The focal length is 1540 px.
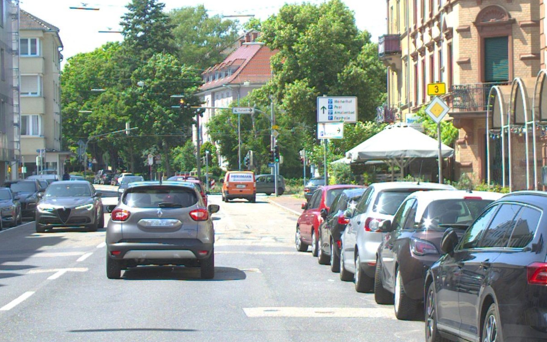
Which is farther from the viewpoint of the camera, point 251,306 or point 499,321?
point 251,306

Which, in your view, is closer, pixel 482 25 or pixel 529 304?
pixel 529 304

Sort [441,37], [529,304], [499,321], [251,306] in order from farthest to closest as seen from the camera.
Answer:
[441,37], [251,306], [499,321], [529,304]

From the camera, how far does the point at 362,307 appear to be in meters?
19.5

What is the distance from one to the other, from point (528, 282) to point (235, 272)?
53.3 feet

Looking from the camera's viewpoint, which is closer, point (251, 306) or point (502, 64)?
point (251, 306)

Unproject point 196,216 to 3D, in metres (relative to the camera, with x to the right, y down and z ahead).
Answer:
(-1.21, 0.70, 23.99)

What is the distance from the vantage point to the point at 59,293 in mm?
21187

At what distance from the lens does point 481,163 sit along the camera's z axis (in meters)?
56.1

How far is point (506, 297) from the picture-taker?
10321 millimetres

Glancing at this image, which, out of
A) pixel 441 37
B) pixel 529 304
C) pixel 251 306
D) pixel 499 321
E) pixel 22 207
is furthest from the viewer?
pixel 441 37

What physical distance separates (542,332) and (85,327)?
729 centimetres

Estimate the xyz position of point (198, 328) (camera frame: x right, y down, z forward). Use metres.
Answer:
(-0.79, 1.65, 16.28)

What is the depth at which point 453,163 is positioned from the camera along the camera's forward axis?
6259 centimetres

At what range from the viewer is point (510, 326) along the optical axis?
10886 millimetres

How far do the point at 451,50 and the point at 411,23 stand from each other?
46.1 ft

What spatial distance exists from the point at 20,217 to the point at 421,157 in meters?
14.9

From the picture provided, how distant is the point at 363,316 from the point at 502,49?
1535 inches

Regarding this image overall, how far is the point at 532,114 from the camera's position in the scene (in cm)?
3369

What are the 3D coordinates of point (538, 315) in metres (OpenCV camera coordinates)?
(1.77, 0.96, 10.35)

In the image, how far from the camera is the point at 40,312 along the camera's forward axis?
1815cm

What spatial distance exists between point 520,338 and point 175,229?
1405 centimetres

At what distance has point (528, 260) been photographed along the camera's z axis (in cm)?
1035
